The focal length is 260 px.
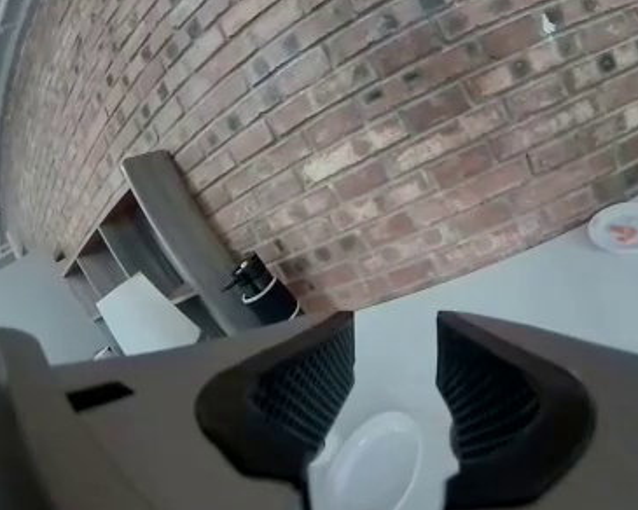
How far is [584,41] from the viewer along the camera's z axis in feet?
0.647

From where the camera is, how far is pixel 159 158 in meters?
0.606

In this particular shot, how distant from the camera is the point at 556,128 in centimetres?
30.1

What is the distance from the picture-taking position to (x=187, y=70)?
499 mm

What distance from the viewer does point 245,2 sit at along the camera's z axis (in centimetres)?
38.0

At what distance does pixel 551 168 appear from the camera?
0.341 m

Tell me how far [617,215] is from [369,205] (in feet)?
1.643

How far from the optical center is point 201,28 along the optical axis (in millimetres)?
438

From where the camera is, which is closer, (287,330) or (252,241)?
(287,330)

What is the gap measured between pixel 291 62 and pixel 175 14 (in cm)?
34.0

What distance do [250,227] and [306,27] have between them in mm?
451

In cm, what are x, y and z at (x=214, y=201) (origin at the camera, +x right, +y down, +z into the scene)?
(-25.9, -12.0, 65.0)

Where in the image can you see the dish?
(373, 472)

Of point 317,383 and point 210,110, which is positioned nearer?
point 317,383

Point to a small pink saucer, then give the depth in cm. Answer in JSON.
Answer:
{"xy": [628, 227], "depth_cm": 27.0}

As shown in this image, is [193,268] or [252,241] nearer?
[193,268]

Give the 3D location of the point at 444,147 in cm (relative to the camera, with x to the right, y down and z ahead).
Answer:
(21.6, -18.3, 39.7)

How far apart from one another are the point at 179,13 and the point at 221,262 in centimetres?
59.5

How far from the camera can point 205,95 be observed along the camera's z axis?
0.514 metres
